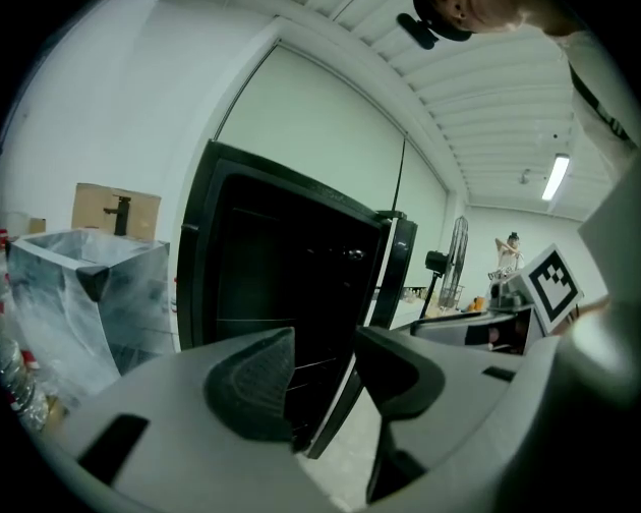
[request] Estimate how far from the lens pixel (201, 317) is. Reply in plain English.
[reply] Its depth is about 0.17m.
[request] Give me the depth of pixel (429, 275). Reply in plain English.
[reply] Roughly 2.60m from the viewpoint.
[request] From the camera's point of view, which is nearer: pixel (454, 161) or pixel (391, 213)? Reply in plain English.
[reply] Pixel (391, 213) is closer.
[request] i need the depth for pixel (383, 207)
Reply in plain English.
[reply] Its depth is about 1.52m.
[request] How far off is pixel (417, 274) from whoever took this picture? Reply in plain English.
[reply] Roughly 2.28m from the viewpoint.
